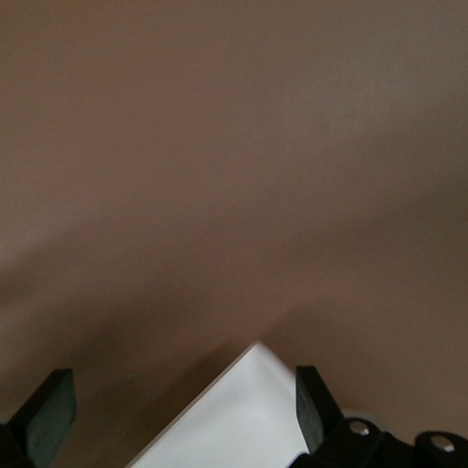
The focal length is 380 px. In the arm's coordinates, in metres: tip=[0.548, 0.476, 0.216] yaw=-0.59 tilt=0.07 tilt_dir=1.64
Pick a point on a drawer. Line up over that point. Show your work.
Drawer: at (238, 414)
Where the gripper would land: (206, 281)
Error right in the picture ~ 0.028 m
Error up in the picture ~ -0.096 m
Picture right, in the arm's axes = (cos(yaw), sin(yaw)) = (cos(-0.59), sin(-0.59)) = (0.831, -0.556)
Picture up, in the arm's axes = (-sin(yaw), cos(yaw)) = (0.556, 0.831)
Move = error right * picture right + error up * picture up = 0.028 * (0.831, -0.556) + (-0.096) * (0.556, 0.831) = (-0.030, -0.095) m
Target = tip + move = (0.548, 0.476) + (-0.030, -0.095) = (0.518, 0.381) m
Length of the move = sqrt((-0.030)**2 + (-0.095)**2) = 0.100 m
Lined up before moving (within 0.02 m)? 0.100 >= 0.02, so no
